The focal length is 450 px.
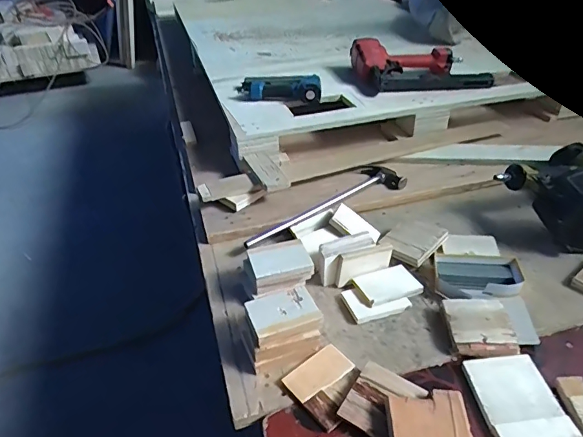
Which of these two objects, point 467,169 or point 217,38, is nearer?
point 467,169

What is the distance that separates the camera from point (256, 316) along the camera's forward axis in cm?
59.9

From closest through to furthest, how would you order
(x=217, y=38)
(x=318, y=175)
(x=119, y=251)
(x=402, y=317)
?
(x=402, y=317)
(x=318, y=175)
(x=217, y=38)
(x=119, y=251)

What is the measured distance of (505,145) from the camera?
3.313ft

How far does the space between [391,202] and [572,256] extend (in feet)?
1.041

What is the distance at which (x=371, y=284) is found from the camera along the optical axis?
696 millimetres

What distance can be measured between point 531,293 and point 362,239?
0.864ft

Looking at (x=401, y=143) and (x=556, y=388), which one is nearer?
(x=556, y=388)

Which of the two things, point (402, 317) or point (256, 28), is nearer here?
point (402, 317)

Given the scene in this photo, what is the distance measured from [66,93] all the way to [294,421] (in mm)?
2381

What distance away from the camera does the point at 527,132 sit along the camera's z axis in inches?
42.03

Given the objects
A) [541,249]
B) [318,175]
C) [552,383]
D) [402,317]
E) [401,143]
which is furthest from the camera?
[401,143]

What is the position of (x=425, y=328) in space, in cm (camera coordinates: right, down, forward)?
(19.2, 15.7, 65.0)

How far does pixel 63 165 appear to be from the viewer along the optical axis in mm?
2154

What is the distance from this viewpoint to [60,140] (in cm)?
218.9

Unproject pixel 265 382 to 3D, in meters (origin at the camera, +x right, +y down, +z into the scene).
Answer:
(-0.033, 0.212, 0.589)

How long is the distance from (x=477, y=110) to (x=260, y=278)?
80.2cm

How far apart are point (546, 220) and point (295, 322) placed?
17.96 inches

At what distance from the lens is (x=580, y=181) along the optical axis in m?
0.716

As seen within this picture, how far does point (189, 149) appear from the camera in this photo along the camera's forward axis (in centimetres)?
106.4

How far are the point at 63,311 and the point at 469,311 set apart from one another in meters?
1.434

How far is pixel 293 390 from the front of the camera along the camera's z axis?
0.571m

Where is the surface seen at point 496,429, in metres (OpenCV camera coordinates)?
(0.232, 0.238, 0.513)
